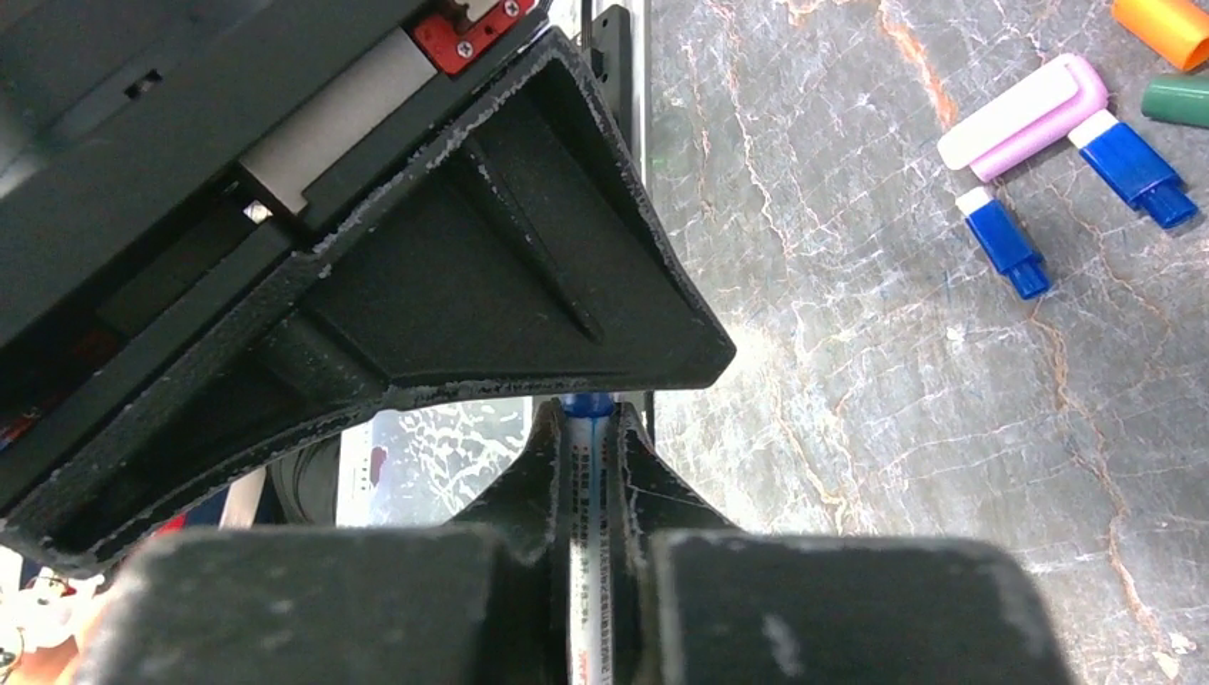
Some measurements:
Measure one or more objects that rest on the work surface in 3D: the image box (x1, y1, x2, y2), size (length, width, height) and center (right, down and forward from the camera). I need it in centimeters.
1. pink highlighter cap: [938, 54, 1108, 181], [4.4, 2.0, 1.9], [14.0, -7.1, 20.4] cm

